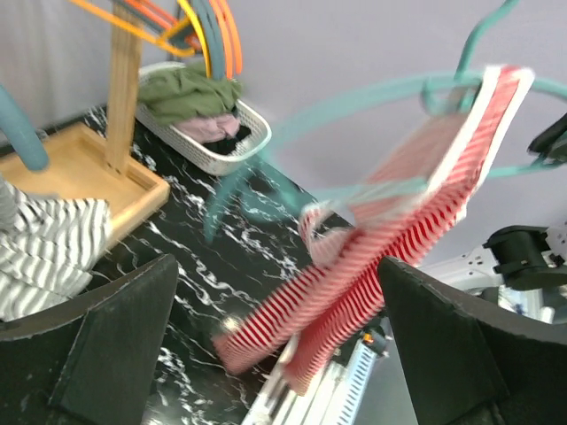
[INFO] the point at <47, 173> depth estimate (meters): 0.683
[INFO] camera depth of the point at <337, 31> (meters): 0.738
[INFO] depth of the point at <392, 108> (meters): 0.772
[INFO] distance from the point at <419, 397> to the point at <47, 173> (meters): 0.787
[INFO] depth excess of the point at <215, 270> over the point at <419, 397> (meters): 0.601
